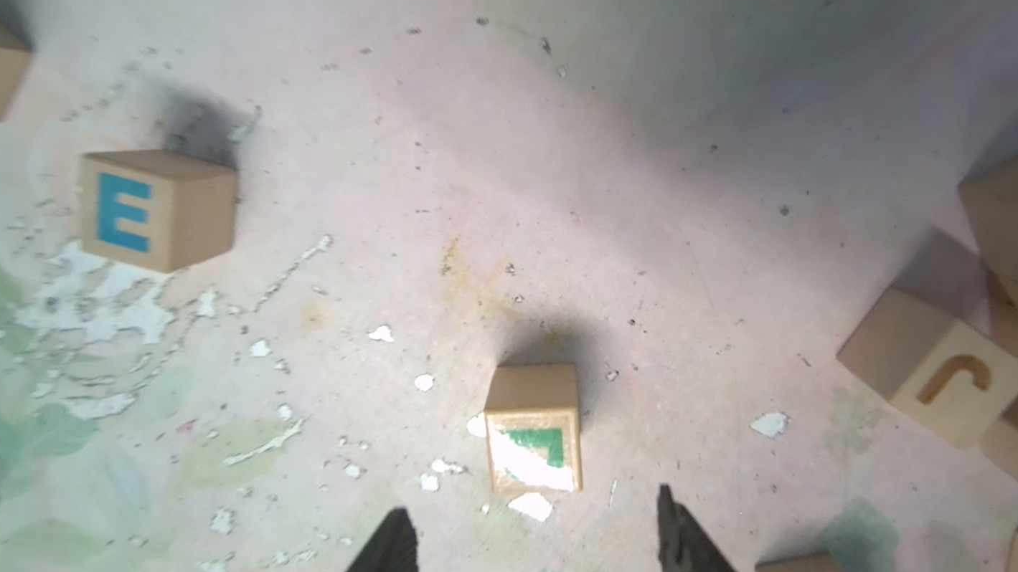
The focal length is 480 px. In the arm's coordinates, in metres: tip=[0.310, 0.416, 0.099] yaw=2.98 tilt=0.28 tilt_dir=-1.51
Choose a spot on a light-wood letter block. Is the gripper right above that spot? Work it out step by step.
Light-wood letter block: at (917, 353)
Going straight down, the gripper lands at: (542, 351)
Gap right in the image ≈ 0.112 m
Gap up in the image ≈ 0.012 m
Image right, in the arm's axes = (cos(yaw), sin(yaw)) = (cos(2.98), sin(2.98)) = (-0.987, 0.161)
Image up, in the arm's axes = (-sin(yaw), cos(yaw)) = (-0.161, -0.987)
Move = gap right * image right + gap up * image up = 0.112 * (-0.987, 0.161) + 0.012 * (-0.161, -0.987) = (-0.112, 0.006) m
Target = tip + move = (0.310, 0.416) + (-0.112, 0.006) = (0.198, 0.422) m
Length of the move = sqrt((-0.112)^2 + 0.006^2) = 0.112 m
Lined up (within 0.02 m)? 0.112 >= 0.02, so no
